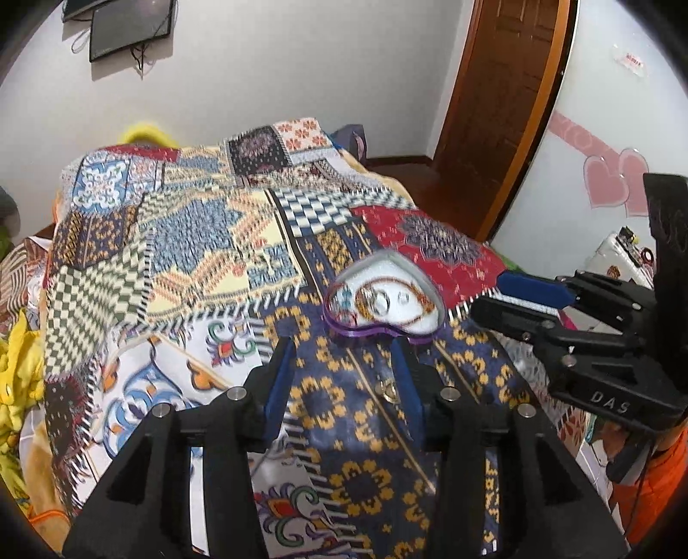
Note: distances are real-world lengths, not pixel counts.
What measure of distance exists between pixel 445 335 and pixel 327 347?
0.105 metres

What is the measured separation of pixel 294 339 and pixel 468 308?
6.58 inches

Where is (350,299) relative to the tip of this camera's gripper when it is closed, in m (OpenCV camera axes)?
(0.005, -0.016, 0.095)

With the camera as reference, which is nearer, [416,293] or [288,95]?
[416,293]

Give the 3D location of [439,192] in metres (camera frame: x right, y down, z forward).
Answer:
(0.687, -0.614, 1.766)

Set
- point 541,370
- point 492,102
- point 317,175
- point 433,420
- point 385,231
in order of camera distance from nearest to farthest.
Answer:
point 433,420 → point 541,370 → point 385,231 → point 317,175 → point 492,102

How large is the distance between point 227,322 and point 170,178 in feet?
1.298

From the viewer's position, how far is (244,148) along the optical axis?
0.609 metres

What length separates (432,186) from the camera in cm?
181.7

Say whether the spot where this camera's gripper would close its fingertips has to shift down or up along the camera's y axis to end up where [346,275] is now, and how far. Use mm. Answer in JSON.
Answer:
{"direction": "up", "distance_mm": 36}

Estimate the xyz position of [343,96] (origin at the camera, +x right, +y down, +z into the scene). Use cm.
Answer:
(-0.5, -107.5, 130.7)

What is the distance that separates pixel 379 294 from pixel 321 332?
61mm

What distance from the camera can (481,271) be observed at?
285 millimetres

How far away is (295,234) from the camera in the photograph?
301mm

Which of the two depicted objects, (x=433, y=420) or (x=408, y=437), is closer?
(x=433, y=420)

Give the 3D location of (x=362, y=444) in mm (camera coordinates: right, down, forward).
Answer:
(12, 117, 158)

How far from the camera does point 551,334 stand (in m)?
0.091

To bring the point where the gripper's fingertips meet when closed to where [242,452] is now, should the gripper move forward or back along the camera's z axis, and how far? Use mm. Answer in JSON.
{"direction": "back", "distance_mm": 76}

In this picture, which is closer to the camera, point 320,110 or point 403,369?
point 403,369

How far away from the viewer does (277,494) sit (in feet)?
0.363

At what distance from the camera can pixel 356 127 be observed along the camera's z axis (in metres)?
1.297

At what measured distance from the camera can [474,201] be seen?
69.51 inches

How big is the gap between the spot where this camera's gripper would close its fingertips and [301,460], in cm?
9.3

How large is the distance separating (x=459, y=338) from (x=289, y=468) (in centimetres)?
17.5

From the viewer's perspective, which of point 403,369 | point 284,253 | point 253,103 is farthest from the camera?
point 253,103

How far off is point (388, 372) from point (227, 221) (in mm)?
245

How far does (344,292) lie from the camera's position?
229mm
